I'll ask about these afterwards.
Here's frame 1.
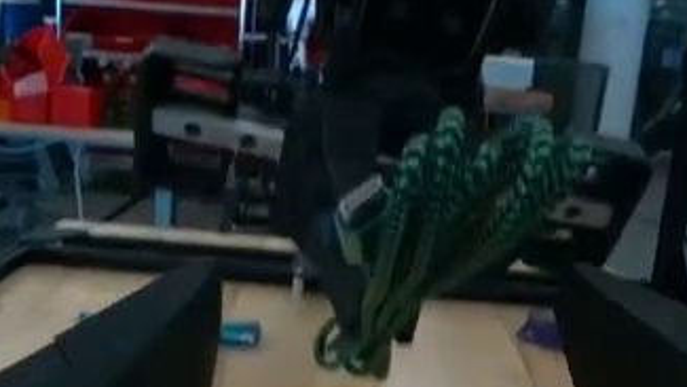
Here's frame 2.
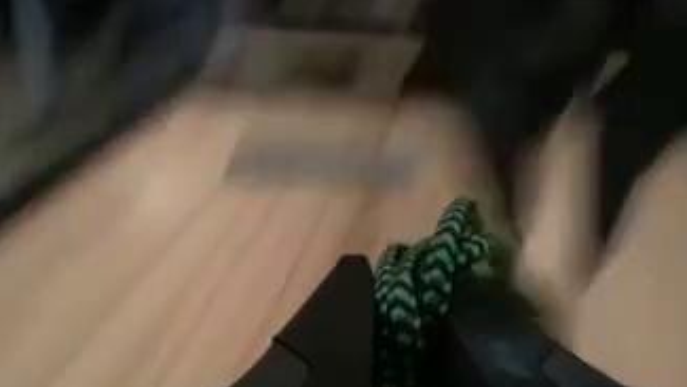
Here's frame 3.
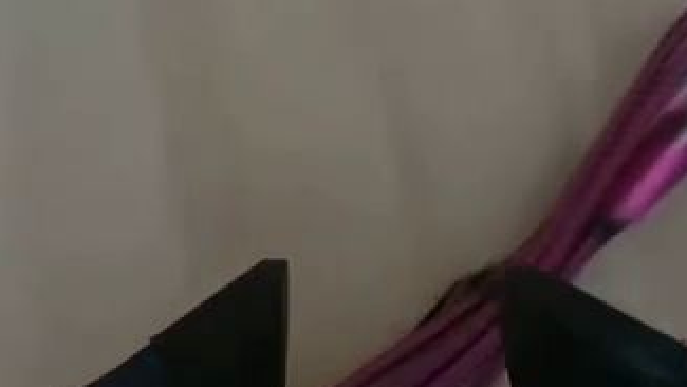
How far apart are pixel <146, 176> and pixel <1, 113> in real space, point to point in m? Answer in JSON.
{"result_m": 0.03}
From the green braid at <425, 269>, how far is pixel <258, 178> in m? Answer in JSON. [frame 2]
{"result_m": 0.48}
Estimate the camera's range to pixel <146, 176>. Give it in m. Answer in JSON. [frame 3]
{"result_m": 0.15}
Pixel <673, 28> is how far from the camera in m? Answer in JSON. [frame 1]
{"result_m": 4.91}
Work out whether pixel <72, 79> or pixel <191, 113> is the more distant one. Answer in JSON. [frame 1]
{"result": "pixel <72, 79>"}
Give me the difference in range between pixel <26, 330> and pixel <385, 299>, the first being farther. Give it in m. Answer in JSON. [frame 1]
{"result_m": 0.44}
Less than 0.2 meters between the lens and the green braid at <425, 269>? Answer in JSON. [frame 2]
{"result": true}
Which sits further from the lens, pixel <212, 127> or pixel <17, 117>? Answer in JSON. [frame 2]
{"result": "pixel <17, 117>"}
